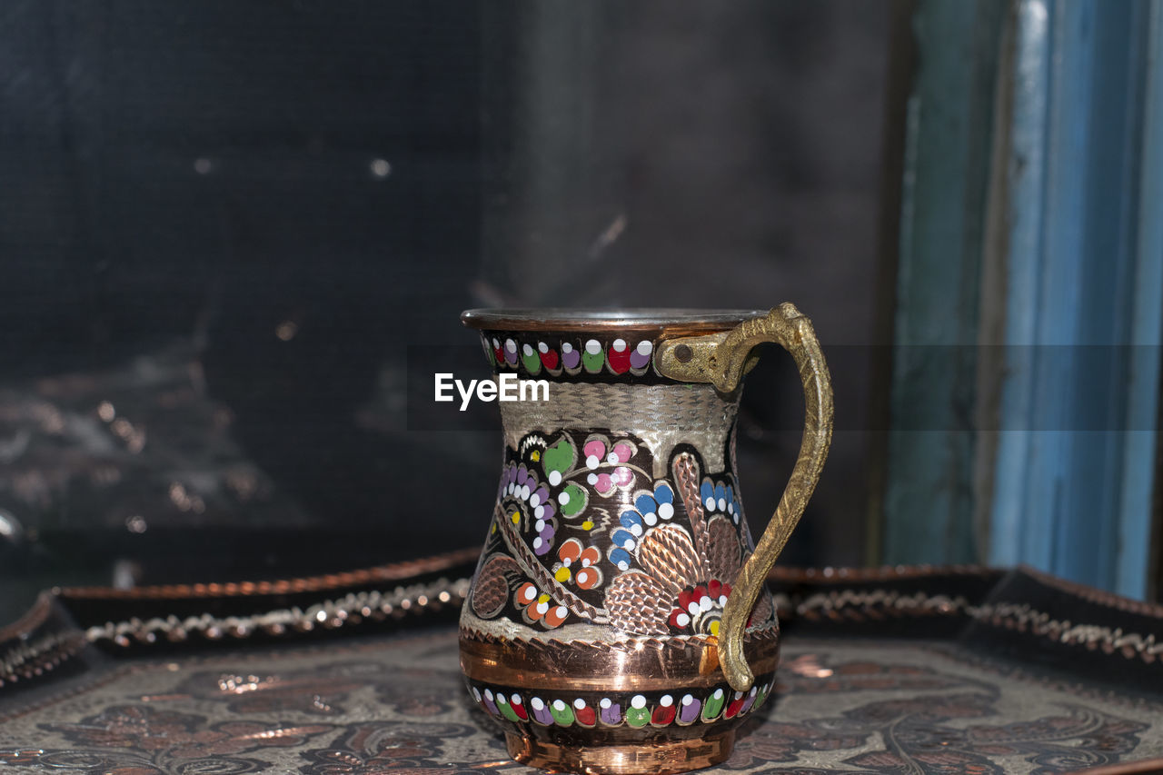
the ornate copper jug near (631, 538) est. width ... 0.076 meters
the brass handle near (804, 479) distance to camera ... 0.491 meters
width (the brass handle near (804, 479)) ... 0.047 meters
measured distance the mug base near (623, 755) to the brass handle near (804, 479) ... 0.091 meters
the brass handle near (804, 479) longest dimension ... 0.096 meters
the mug base near (623, 755) longest dimension ... 0.059 meters
